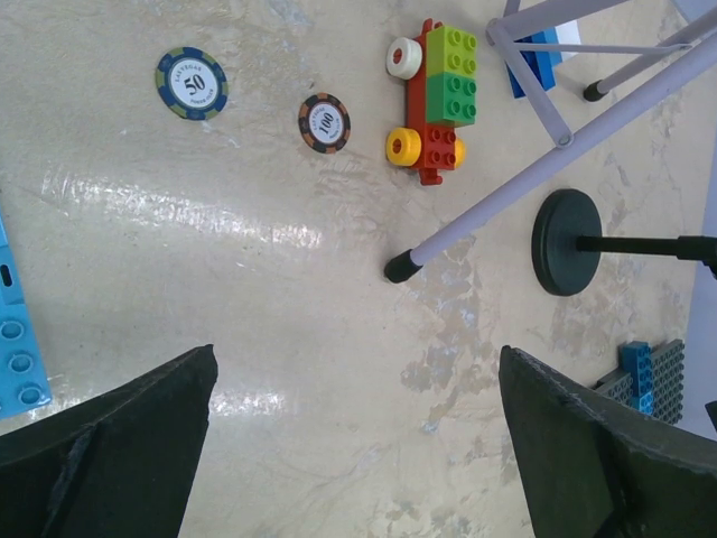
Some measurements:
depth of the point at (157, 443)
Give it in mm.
Somewhere near 107 millimeters.
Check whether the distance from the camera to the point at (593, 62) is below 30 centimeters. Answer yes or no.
no
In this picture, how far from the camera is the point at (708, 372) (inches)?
About 28.6 inches from the camera.
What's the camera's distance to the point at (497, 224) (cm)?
Depth: 44.7 centimeters.
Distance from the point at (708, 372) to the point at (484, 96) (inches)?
About 24.6 inches.
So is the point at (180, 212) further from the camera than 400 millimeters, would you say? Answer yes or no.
no
